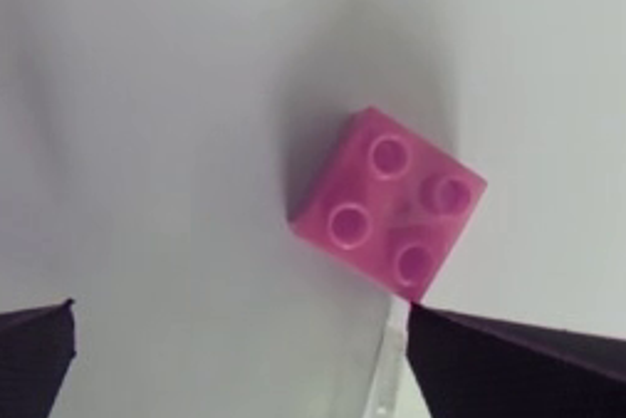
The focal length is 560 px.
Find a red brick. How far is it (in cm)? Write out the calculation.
Position in the image: (389, 201)
Opposite edges: (351, 266), (427, 138)
Apparent size = √((427 − 351)² + (266 − 138)²) = 149 px
Actual size ≈ 3.1 cm
Depth = focal length × actual size ÷ apparent size = 560 × 3.1 ÷ 149 = 11.7 cm
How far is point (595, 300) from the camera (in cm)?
13.5
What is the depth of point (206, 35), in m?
0.13
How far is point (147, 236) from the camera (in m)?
0.13
